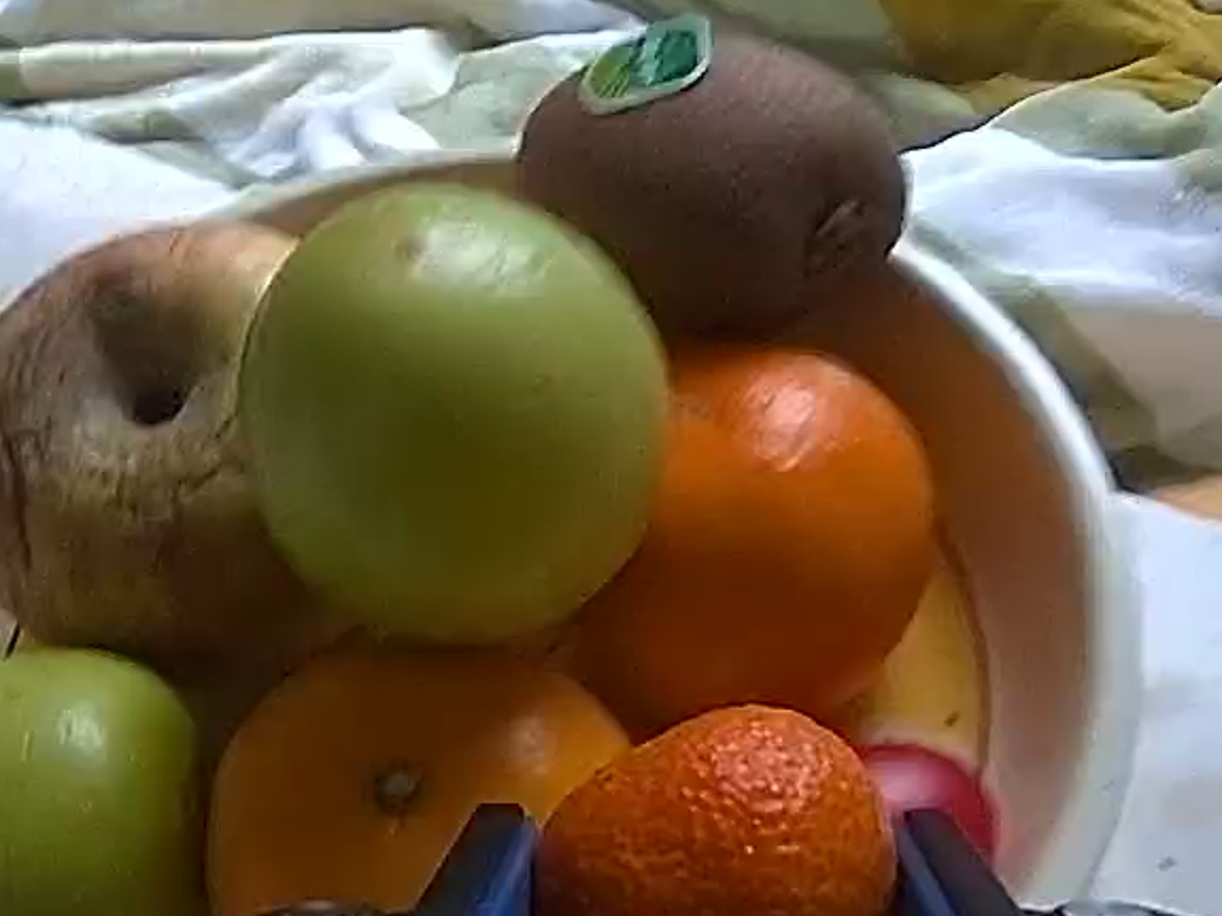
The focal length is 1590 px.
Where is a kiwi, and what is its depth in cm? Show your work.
Pixel: (744, 183)
Opposite edges: (604, 56), (843, 286)
Size in pixels = √((843 − 604)² + (286 − 56)²) = 332 px
True size ≈ 4.9 cm
Depth = focal length × true size ÷ size in pixels = 1590 × 4.9 ÷ 332 = 23.5 cm
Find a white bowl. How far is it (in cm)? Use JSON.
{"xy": [1027, 492], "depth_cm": 22.8}
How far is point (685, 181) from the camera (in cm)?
21.9
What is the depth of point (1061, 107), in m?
0.531
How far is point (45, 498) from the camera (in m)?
0.201
